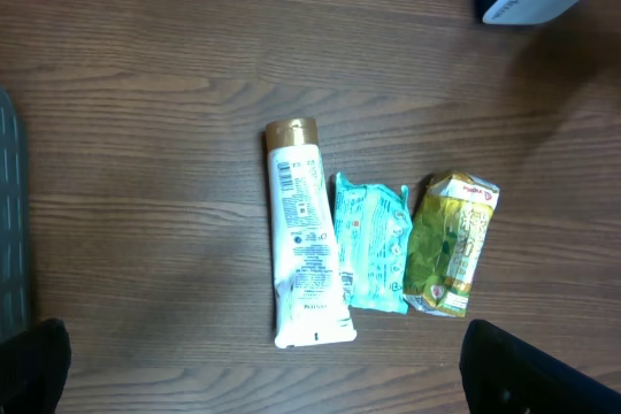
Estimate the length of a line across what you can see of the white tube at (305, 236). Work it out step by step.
Actual span ≈ 20.9 cm
Endpoints: (295, 118), (315, 344)
Span in the image = √((315 - 295)² + (344 - 118)²) = 227 px
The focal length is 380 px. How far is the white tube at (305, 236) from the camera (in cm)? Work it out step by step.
Distance from the camera = focal length × actual span / span in the image = 380 × 20.9 / 227 = 35.0 cm
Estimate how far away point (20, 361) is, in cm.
7.7
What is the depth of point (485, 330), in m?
0.084
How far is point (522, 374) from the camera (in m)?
0.069
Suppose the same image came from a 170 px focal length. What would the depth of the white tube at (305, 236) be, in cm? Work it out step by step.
Distance from the camera = focal length × actual span / span in the image = 170 × 20.9 / 227 = 15.7 cm
